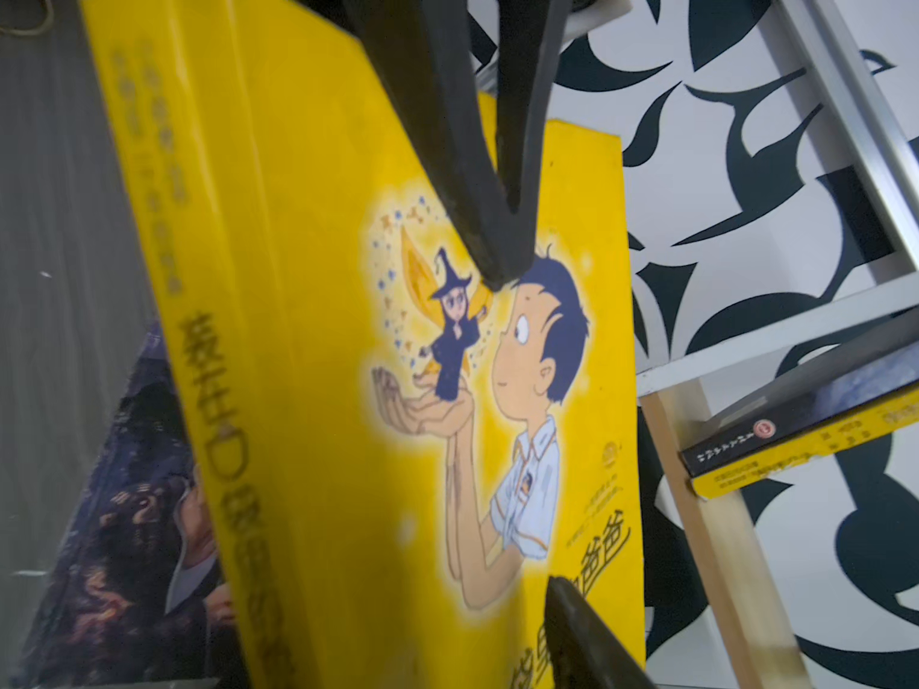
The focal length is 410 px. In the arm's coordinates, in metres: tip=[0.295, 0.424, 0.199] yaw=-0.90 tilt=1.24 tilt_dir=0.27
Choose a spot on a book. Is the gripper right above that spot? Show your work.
Book: pixel (905, 363)
Spot straight below the gripper: (167, 624)
Offset right in the image ≈ 0.152 m
Offset up in the image ≈ 0.086 m
Image right, in the arm's axes = (cos(yaw), sin(yaw)) = (cos(-0.90), sin(-0.90)) = (0.622, -0.783)
Image up, in the arm's axes = (-sin(yaw), cos(yaw)) = (0.783, 0.622)
Move = offset right * image right + offset up * image up = 0.152 * (0.622, -0.783) + 0.086 * (0.783, 0.622) = (0.162, -0.066) m
Goal = tip + move = (0.295, 0.424) + (0.162, -0.066) = (0.457, 0.358) m
Distance to move = sqrt(0.162^2 + (-0.066)^2) = 0.175 m
Lined up (within 0.02 m)? 0.175 >= 0.02, so no
